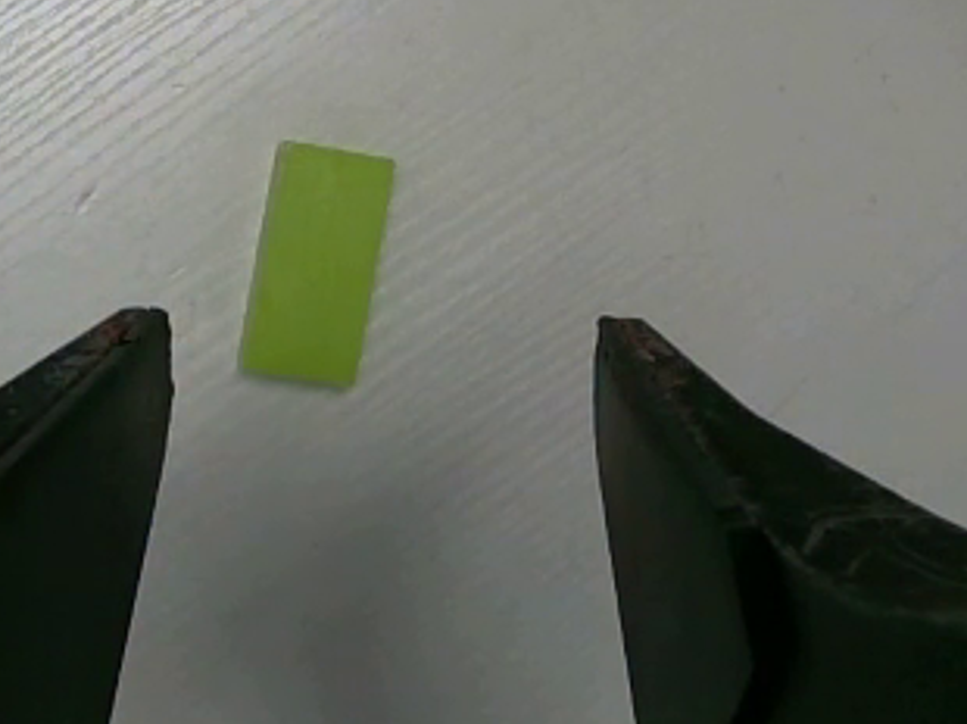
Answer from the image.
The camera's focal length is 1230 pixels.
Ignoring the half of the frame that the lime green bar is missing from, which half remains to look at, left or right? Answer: Left.
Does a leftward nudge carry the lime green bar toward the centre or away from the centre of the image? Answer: Away from the centre.
